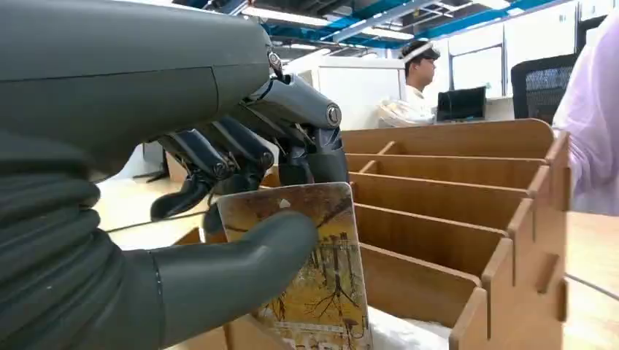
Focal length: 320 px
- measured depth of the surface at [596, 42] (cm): 52.0
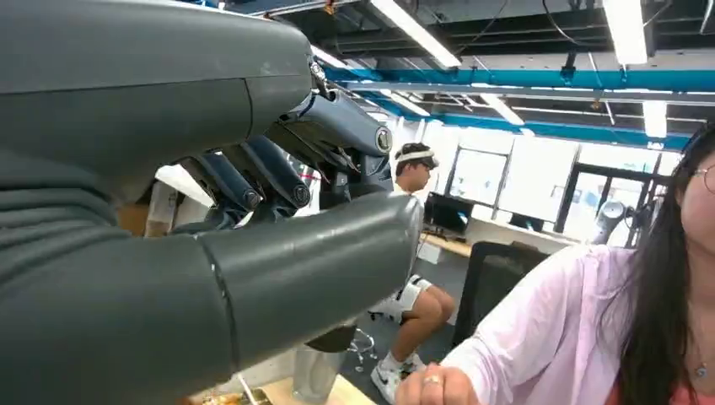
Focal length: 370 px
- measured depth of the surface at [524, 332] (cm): 59.9
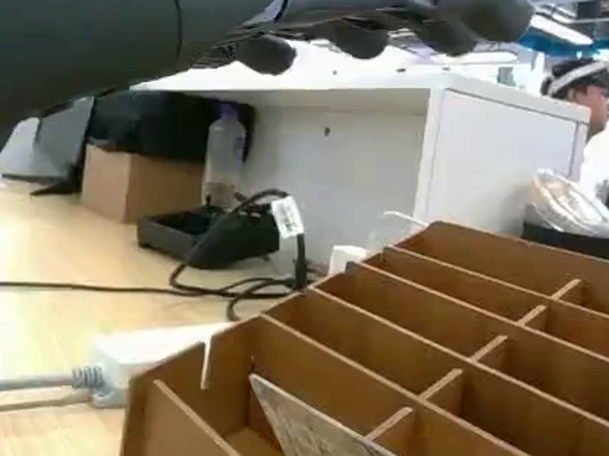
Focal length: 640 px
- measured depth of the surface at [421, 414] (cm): 21.3
